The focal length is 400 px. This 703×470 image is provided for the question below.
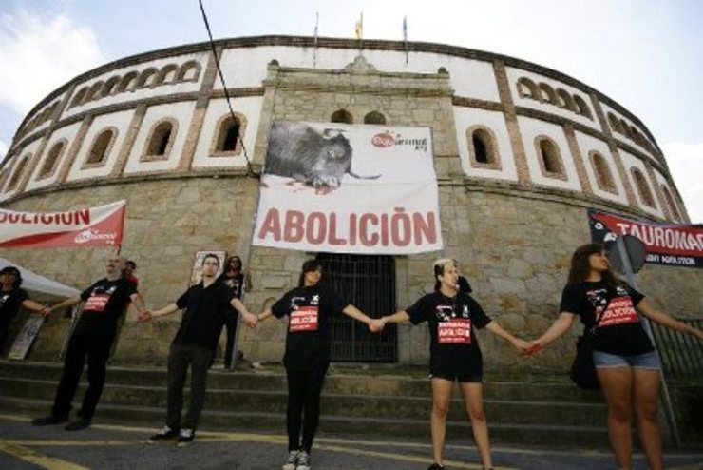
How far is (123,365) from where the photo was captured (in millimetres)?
7395

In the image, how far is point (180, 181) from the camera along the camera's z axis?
11.6m

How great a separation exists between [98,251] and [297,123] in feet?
24.2

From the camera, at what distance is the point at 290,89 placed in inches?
481

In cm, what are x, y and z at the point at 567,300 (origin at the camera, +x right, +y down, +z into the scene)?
(177, 53, 327)

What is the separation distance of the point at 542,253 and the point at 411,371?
5.62 meters

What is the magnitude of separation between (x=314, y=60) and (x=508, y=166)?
725 cm

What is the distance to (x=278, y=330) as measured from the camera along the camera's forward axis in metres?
8.78

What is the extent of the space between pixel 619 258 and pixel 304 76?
10.3 metres

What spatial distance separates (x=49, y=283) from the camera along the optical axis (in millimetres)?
8883

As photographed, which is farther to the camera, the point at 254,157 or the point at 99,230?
the point at 254,157

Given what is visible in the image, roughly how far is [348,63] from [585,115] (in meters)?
9.19

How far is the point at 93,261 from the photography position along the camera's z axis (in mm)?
11055

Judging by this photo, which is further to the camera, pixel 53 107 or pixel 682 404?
pixel 53 107

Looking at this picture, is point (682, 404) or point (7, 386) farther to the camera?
point (7, 386)

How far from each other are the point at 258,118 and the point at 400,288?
22.4ft

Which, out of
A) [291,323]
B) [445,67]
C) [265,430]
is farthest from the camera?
[445,67]

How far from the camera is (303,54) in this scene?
13609 millimetres

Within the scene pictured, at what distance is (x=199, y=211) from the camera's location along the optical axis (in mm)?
10969

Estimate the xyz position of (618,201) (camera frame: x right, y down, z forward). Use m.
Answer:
(8.82, -1.11, 13.13)

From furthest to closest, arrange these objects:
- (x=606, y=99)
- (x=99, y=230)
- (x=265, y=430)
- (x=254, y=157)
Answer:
(x=606, y=99), (x=254, y=157), (x=99, y=230), (x=265, y=430)

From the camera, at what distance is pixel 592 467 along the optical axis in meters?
3.73

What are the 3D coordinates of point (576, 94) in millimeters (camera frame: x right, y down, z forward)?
(8758, -5462, 15523)
